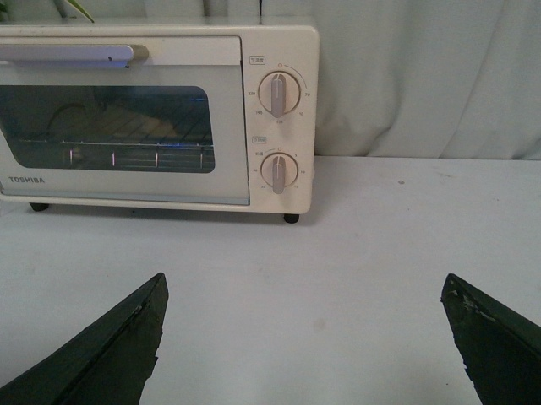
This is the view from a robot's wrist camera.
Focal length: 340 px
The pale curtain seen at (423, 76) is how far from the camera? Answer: 0.456 m
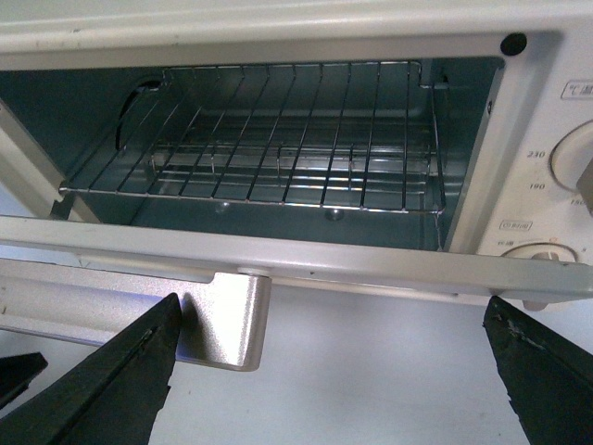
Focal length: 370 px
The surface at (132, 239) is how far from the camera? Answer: 0.119 m
